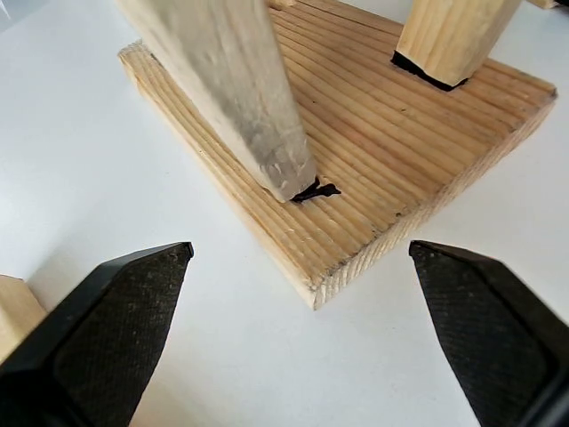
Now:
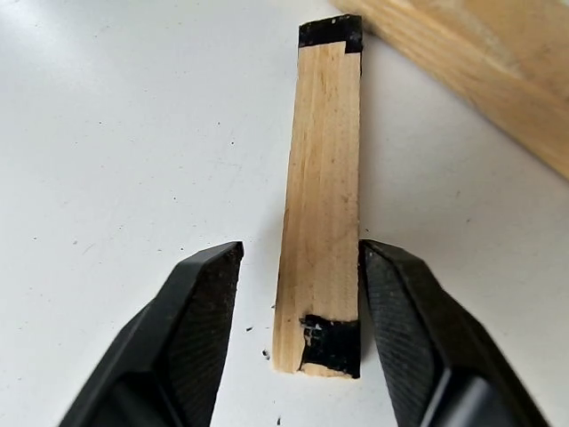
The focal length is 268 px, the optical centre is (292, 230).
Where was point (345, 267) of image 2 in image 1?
moved
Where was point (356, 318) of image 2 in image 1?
moved
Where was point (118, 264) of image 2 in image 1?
out of view
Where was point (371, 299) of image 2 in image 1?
on the gripper
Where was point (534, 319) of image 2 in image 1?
out of view
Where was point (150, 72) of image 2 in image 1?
out of view
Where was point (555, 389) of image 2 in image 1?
out of view
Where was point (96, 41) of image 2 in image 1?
out of view
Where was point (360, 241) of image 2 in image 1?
on the gripper
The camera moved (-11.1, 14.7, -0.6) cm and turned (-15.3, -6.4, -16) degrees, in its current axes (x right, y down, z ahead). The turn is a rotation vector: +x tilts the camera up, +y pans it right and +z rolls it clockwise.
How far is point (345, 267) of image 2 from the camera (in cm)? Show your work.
Same point in image 1: it moved, so can't triangulate
Depth by eye ≈ 9.1 cm
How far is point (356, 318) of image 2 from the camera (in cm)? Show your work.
Same point in image 1: it moved, so can't triangulate
Depth by eye ≈ 8.4 cm
